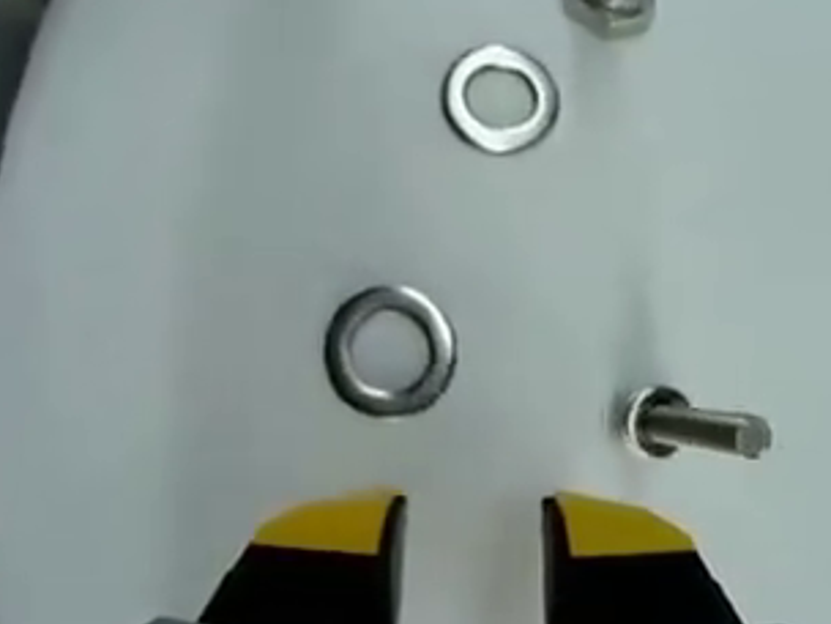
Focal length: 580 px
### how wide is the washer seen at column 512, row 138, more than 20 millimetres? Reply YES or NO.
YES

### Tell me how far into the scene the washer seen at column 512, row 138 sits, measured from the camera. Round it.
17 centimetres

